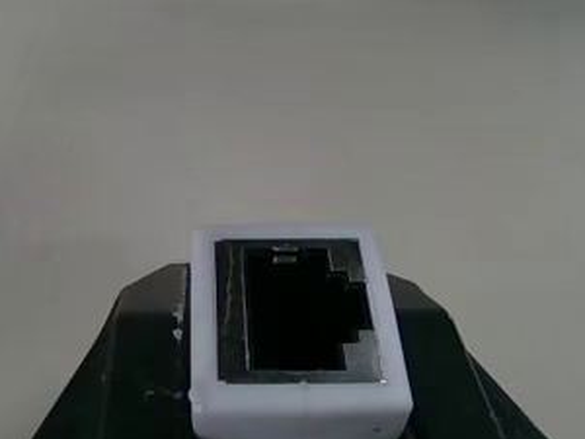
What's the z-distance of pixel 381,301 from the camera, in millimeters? Approx. 73 millimeters.
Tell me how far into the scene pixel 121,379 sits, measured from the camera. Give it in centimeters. Approx. 6.6 centimeters.
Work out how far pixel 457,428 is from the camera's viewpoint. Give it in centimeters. Approx. 6.6 centimeters.
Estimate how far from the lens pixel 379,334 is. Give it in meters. Approx. 0.071 meters.
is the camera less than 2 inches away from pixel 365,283 No.
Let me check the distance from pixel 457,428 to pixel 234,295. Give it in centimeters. Approx. 2.2 centimeters.
